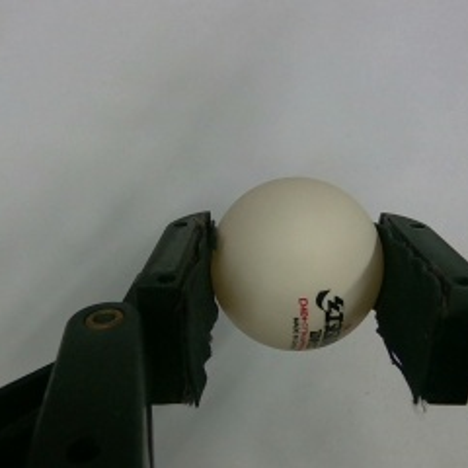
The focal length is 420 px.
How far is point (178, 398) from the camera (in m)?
0.08
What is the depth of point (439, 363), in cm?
6.6
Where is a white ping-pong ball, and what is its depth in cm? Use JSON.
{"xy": [295, 264], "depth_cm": 7.5}
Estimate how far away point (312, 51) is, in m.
0.20
